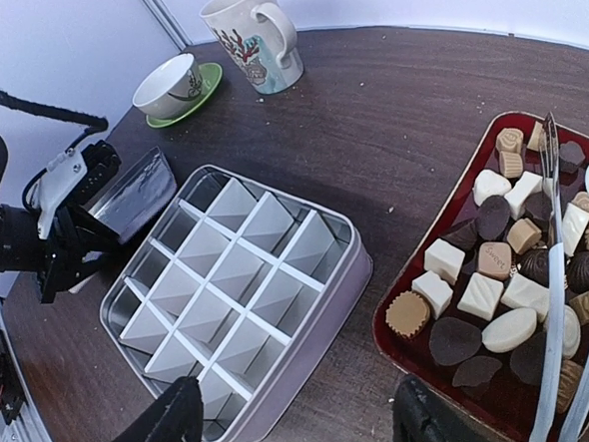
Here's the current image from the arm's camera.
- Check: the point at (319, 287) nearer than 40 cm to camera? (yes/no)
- Yes
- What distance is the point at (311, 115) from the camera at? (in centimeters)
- About 37.7 cm.
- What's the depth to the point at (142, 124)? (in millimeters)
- Close to 553 mm.
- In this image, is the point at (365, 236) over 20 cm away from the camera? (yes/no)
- Yes
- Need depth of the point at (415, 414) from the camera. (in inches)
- I'd estimate 2.9 in.
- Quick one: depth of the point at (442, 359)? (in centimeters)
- About 18.4 cm.
